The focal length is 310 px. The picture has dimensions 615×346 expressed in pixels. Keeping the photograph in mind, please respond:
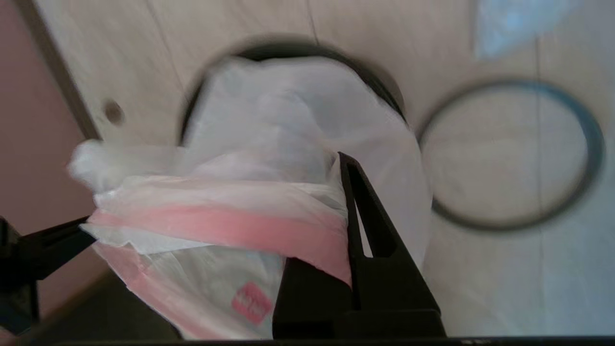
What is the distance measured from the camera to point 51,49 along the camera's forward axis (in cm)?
71.3

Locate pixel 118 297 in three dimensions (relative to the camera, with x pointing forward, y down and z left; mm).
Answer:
(794, 322, 496)

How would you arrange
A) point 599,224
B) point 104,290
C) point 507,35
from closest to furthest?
point 507,35
point 599,224
point 104,290

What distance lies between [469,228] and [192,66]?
60.3cm

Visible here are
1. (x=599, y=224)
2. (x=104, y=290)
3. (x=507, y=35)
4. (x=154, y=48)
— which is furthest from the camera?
(x=104, y=290)

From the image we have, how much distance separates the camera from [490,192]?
510 millimetres

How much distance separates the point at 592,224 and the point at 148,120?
85.8cm

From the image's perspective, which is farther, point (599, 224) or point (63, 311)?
point (63, 311)

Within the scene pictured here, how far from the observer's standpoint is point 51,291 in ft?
2.15

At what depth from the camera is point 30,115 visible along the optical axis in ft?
2.19

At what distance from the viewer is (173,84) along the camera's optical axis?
63.4 centimetres

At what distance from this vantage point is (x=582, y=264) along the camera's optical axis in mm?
500

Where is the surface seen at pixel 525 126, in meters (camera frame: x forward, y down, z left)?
(0.455, -0.071, -0.324)

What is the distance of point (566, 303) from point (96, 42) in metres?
1.06

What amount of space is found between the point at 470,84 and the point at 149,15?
0.60 meters

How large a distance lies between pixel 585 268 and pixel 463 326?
24.3 cm

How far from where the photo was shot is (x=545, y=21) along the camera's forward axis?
374 mm

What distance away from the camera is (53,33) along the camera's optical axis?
70.6 centimetres

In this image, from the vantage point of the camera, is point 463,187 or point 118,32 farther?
point 118,32

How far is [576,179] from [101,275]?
0.99 m

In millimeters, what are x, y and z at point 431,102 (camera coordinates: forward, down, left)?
(488, -114, -195)

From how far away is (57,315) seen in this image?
26.33 inches
